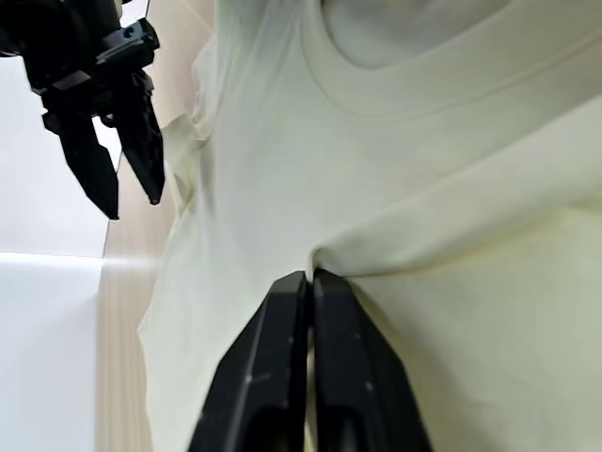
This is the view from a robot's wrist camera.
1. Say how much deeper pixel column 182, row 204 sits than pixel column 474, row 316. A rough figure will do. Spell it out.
Eighteen centimetres
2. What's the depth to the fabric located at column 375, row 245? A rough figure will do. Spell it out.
Nine centimetres
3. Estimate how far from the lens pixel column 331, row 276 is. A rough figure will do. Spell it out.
Nine centimetres
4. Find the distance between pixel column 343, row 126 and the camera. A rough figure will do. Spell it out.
Twelve centimetres
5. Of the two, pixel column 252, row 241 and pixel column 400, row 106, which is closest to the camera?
Pixel column 400, row 106
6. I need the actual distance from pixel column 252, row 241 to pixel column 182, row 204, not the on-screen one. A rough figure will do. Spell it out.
Thirteen centimetres
